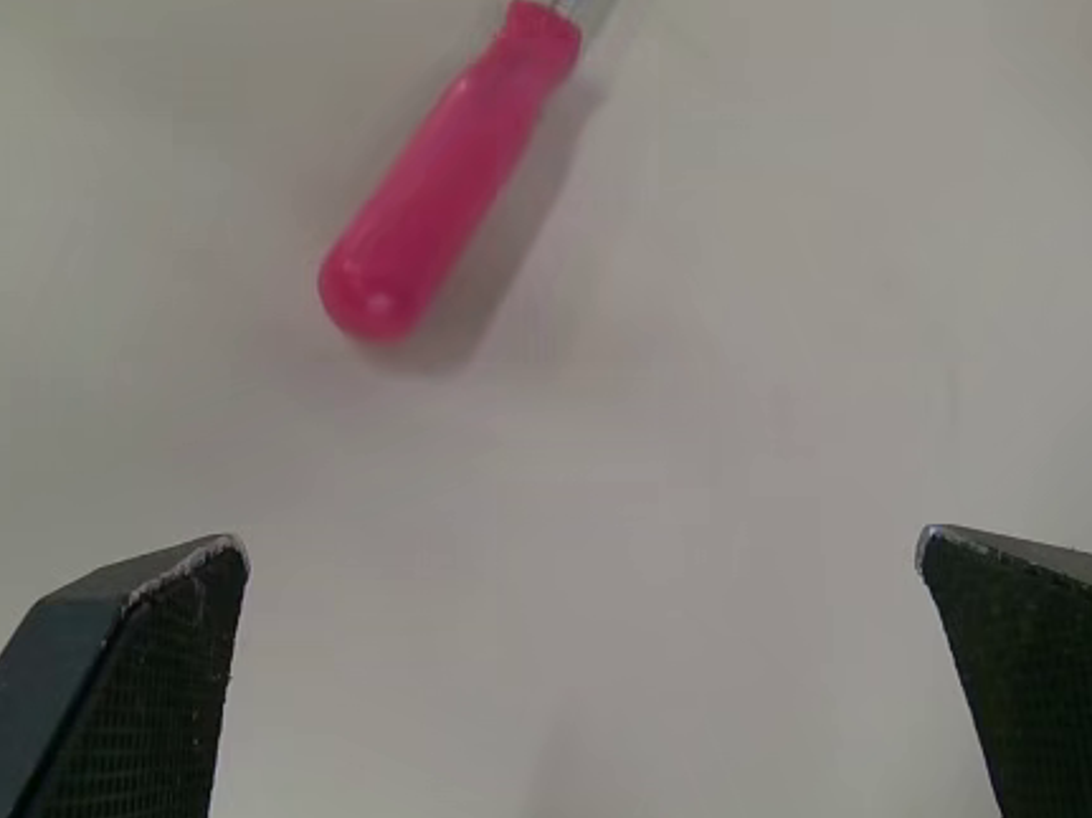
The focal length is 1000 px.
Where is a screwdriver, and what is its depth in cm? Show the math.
Position in the image: (444, 178)
Opposite edges: (461, 72), (541, 125)
Span in pixels = sqrt((541 - 461)^2 + (125 - 72)^2) = 96 px
Actual span: about 2.0 cm
Depth = focal length * actual span / span in pixels = 1000 * 2.0 / 96 = 20.8 cm
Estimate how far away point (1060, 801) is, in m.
0.077
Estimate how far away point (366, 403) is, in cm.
18.9
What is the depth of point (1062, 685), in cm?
7.7
